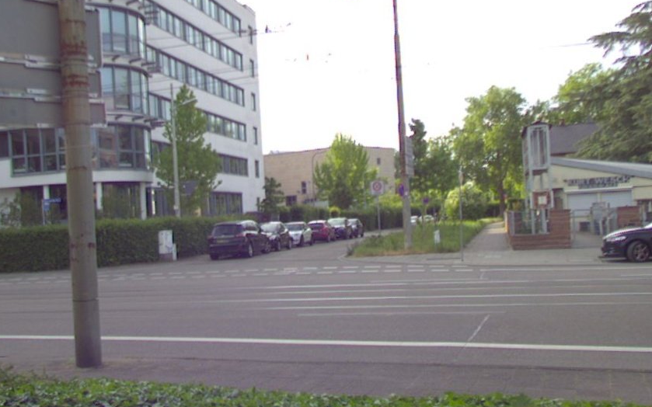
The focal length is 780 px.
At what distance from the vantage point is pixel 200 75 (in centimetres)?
6001

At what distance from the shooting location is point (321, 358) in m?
9.90

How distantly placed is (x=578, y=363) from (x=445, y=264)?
57.1ft

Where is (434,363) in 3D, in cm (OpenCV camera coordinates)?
(126, 184, 929)

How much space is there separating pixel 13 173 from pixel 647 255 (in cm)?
3133

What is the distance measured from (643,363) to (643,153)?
79.1 metres

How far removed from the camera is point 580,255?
27.2 m

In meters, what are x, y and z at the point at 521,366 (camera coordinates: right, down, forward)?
(2.04, 1.68, 8.41)

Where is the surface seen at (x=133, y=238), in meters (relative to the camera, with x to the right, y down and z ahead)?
(-8.24, 1.47, 32.31)

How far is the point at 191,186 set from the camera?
35.8 m

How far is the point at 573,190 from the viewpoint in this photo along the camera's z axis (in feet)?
147

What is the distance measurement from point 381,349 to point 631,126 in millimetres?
74345

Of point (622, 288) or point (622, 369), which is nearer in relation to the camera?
point (622, 369)

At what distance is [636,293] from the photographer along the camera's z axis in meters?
15.0

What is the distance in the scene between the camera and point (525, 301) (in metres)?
14.4

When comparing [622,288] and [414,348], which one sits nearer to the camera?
[414,348]

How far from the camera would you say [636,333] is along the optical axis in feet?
35.0

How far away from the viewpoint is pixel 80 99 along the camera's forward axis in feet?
29.6

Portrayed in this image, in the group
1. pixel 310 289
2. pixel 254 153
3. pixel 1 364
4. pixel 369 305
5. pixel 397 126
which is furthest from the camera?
pixel 254 153

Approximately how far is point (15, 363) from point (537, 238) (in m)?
22.9

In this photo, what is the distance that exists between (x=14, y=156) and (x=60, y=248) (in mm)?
13636

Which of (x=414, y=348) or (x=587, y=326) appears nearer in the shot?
(x=414, y=348)

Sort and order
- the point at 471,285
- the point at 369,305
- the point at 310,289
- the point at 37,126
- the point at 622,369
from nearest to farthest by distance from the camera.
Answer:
the point at 622,369 → the point at 37,126 → the point at 369,305 → the point at 471,285 → the point at 310,289
